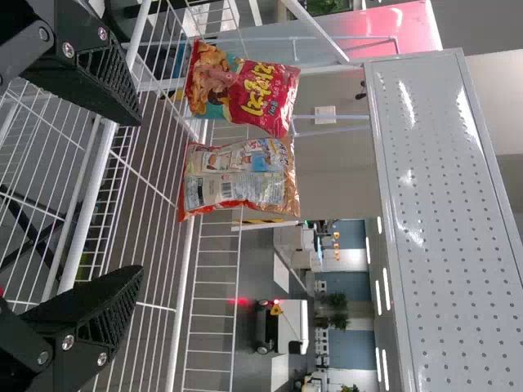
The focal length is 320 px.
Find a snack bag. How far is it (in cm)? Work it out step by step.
Pixel: (230, 87)
Edges: (188, 76), (293, 103)
Span in pixels = √((293 − 188)² + (103 − 76)²) = 108 px
Physical span ≈ 20.9 cm
Distance = focal length × physical span / span in pixels = 320 × 20.9 / 108 = 61.9 cm
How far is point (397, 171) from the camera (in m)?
0.558
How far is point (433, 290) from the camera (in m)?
0.472
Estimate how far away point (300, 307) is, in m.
4.468
